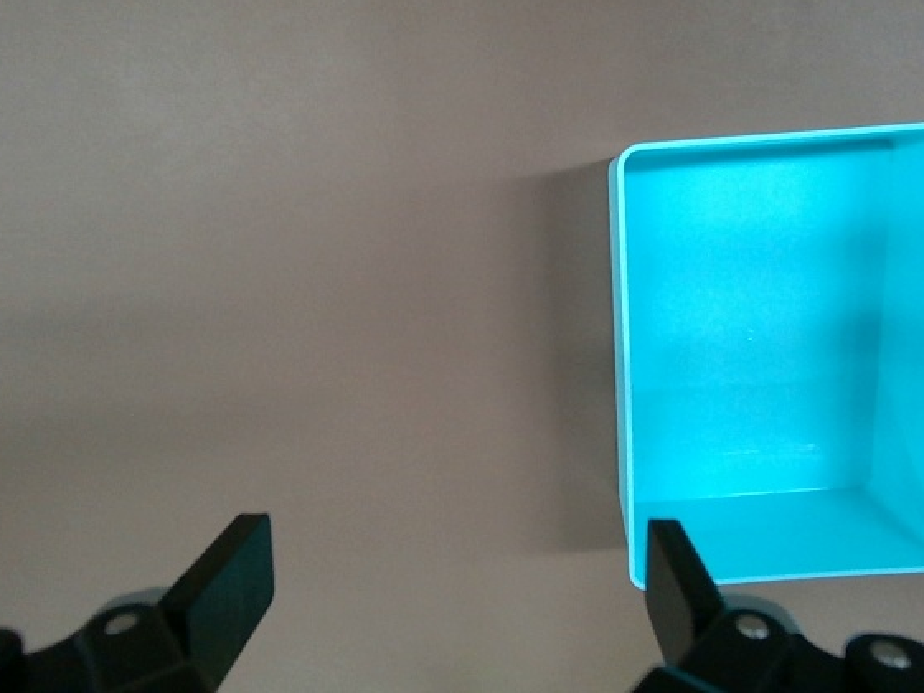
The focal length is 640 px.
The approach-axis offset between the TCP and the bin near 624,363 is 0.275 m.
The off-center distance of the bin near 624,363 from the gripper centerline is 0.094 m right.
